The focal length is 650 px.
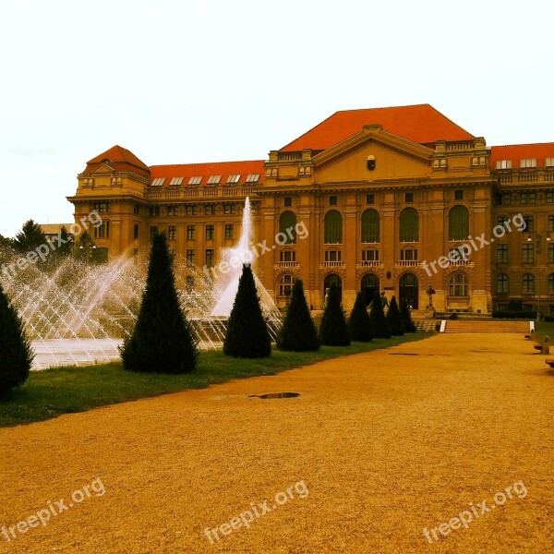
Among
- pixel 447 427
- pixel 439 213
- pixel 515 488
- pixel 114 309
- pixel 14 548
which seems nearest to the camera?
pixel 14 548

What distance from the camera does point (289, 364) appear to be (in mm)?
20312

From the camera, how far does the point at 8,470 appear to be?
23.4 ft

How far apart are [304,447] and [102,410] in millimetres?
4865

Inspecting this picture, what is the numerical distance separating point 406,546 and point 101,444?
4825 millimetres

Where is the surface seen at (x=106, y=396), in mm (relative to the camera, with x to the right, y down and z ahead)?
(-3349, 2351, 12703)

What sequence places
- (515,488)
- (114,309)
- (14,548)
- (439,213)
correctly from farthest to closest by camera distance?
(439,213)
(114,309)
(515,488)
(14,548)

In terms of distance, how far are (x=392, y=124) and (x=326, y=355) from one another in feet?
185

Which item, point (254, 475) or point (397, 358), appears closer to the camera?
point (254, 475)

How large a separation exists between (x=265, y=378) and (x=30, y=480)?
10.5 meters

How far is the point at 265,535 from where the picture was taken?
5.11 metres

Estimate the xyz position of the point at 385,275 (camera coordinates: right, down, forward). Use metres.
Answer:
(11.93, -0.15, 71.06)

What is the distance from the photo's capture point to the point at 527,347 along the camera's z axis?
98.7 feet

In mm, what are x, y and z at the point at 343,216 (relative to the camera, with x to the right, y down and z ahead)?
(7530, -6803, 72688)

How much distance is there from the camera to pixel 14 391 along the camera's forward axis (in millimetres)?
12281

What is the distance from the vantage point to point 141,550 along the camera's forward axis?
15.8 ft

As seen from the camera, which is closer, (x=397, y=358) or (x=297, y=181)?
(x=397, y=358)

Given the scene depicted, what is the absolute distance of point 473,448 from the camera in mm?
7945

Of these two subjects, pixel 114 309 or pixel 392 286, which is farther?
pixel 392 286

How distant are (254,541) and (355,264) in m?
68.0

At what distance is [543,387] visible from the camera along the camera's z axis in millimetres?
14203

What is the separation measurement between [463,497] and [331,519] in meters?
1.36

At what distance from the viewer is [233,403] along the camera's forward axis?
12.0m
